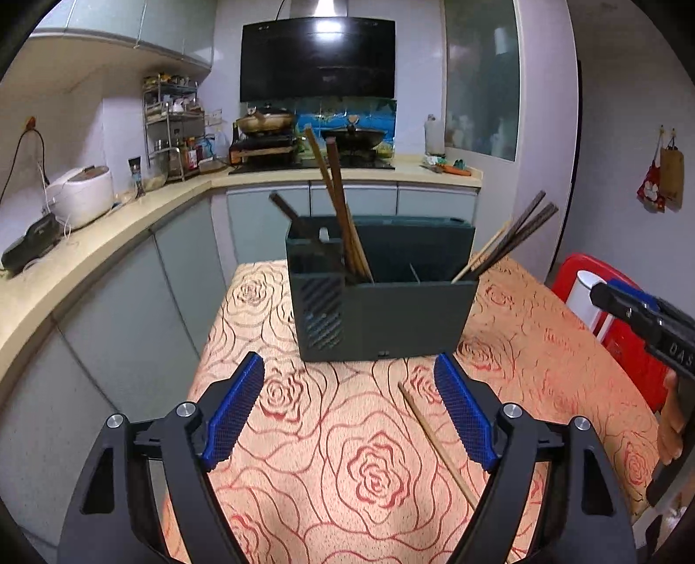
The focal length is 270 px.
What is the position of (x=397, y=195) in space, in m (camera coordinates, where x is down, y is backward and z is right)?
(-0.363, -1.088, 0.211)

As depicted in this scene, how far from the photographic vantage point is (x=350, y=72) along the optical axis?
1.131 meters

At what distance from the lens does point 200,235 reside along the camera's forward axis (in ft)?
3.183

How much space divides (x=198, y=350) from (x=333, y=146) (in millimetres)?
1006

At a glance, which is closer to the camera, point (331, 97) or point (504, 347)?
point (504, 347)

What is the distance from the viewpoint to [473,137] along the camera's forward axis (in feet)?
3.545

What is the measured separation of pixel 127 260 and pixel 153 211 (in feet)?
0.566

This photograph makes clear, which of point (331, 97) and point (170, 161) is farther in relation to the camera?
point (331, 97)

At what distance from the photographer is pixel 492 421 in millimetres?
67

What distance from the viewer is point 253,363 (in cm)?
10.7

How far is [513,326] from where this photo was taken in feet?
1.245

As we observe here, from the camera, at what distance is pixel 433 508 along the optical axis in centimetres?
16.7

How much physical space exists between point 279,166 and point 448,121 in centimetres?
101.7

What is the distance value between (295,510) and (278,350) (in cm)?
21.2

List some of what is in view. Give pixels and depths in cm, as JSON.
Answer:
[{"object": "table", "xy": [544, 347], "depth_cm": 33.4}, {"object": "black range hood", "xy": [317, 58], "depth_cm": 107.2}, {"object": "dark holder", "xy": [382, 303], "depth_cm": 28.2}]

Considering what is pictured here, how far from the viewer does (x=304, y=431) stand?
243 mm

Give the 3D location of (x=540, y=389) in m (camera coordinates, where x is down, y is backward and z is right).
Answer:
(0.140, -0.270, 0.255)

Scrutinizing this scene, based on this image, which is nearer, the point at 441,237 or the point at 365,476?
the point at 365,476
